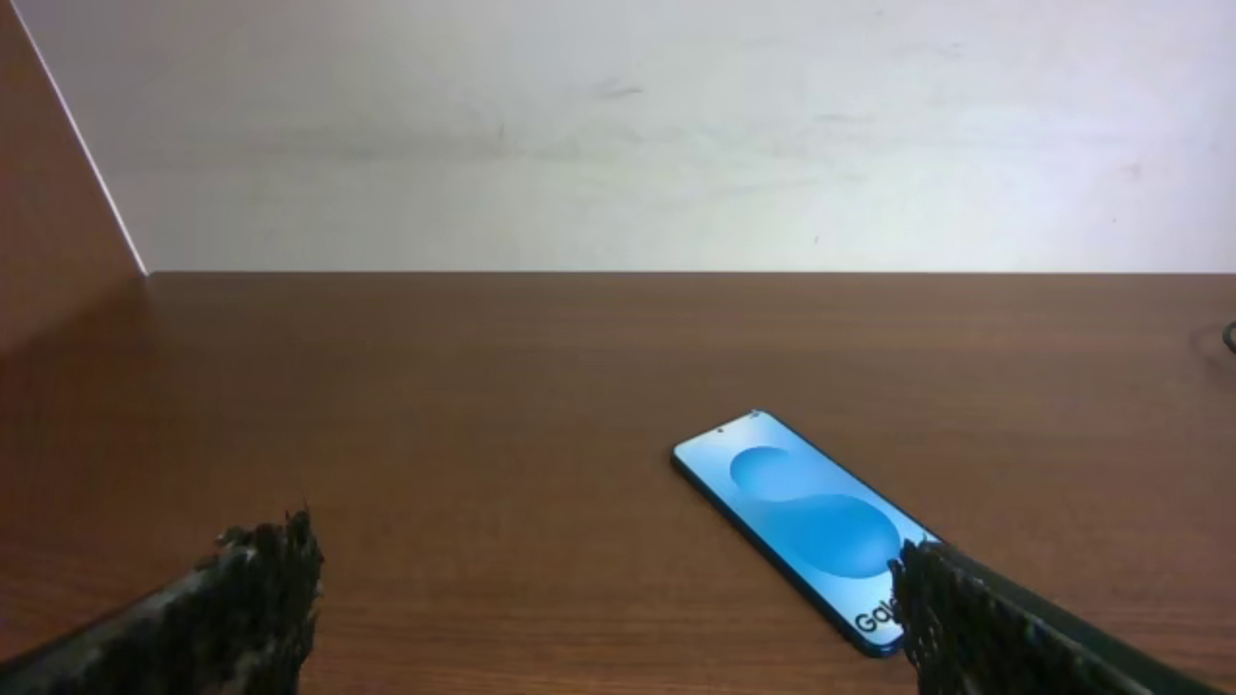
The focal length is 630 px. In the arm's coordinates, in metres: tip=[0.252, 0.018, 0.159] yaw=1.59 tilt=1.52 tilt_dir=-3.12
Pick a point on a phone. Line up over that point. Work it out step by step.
Phone: pixel (821, 524)
Where the gripper would land: below the image
Gap right in the image ≈ 0.097 m
Gap up in the image ≈ 0.173 m
Image right, in the arm's axes = (cos(yaw), sin(yaw)) = (cos(1.59), sin(1.59)) = (-0.019, 1.000)
Image up, in the arm's axes = (-sin(yaw), cos(yaw)) = (-1.000, -0.019)
Move = gap right * image right + gap up * image up = 0.097 * (-0.019, 1.000) + 0.173 * (-1.000, -0.019) = (-0.175, 0.094) m
Target = tip + move = (0.252, 0.018) + (-0.175, 0.094) = (0.077, 0.112) m
Length of the move = sqrt((-0.175)^2 + 0.094^2) = 0.199 m
Lined up before moving (within 0.02 m)? 0.199 >= 0.02, so no
